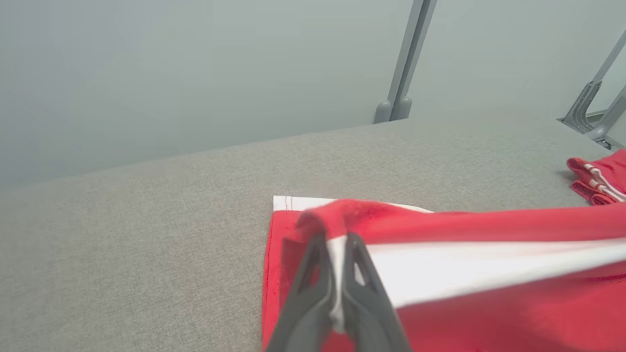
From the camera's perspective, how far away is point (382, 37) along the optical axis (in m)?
0.681

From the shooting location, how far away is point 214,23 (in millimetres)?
532

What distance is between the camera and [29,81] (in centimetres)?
47.0

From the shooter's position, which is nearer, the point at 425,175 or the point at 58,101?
the point at 425,175

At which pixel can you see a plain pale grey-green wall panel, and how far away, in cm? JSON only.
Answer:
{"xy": [113, 61], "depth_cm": 50.2}

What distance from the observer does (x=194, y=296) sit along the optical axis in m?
0.237

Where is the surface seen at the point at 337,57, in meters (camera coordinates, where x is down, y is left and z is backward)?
(-0.230, -0.048, -0.663)

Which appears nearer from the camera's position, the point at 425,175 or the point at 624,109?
the point at 425,175

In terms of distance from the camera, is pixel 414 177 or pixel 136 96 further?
pixel 136 96

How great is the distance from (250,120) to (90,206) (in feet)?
1.288

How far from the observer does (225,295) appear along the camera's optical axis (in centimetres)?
23.8

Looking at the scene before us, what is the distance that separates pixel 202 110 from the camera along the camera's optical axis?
609 millimetres

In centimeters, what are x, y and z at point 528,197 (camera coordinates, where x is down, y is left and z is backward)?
(2.4, -24.4, -36.0)

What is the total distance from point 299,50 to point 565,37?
2.724 ft

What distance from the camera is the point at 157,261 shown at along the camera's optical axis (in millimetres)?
258

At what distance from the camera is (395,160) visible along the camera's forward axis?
1.281 feet

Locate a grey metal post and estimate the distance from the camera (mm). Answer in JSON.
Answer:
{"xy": [414, 34], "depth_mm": 715}

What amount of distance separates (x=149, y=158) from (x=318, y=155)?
372 millimetres

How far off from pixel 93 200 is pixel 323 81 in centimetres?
48.3
